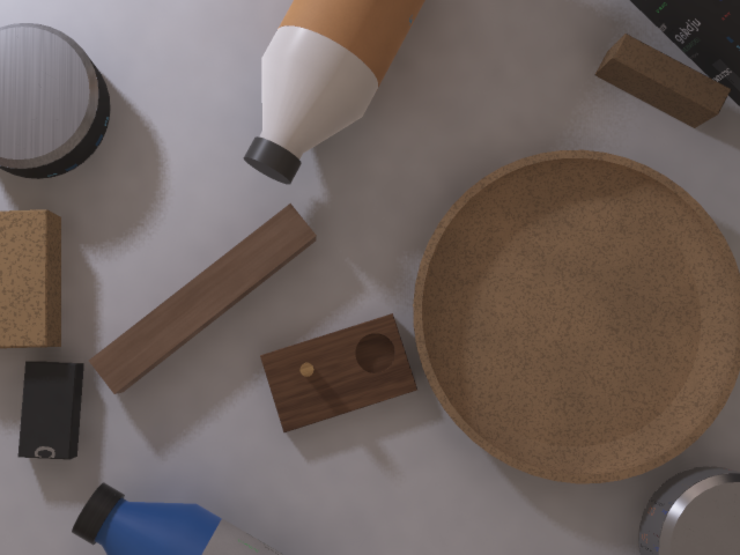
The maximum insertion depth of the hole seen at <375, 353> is 0.7 cm.
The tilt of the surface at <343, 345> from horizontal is 0 deg.
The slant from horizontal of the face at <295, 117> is 30 deg.
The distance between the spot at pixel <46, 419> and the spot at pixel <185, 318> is 9.7 cm.
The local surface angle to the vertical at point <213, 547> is 45 deg.
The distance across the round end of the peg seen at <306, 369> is 0.7 cm.
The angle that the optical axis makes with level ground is 83 deg.
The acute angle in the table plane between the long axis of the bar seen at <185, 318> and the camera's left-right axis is 39 deg.
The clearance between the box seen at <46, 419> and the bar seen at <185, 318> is 0.8 cm.
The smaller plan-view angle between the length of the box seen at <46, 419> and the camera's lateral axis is 88 deg.
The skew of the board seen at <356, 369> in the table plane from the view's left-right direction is 18 deg.
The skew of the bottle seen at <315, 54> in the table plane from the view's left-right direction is 62 deg.
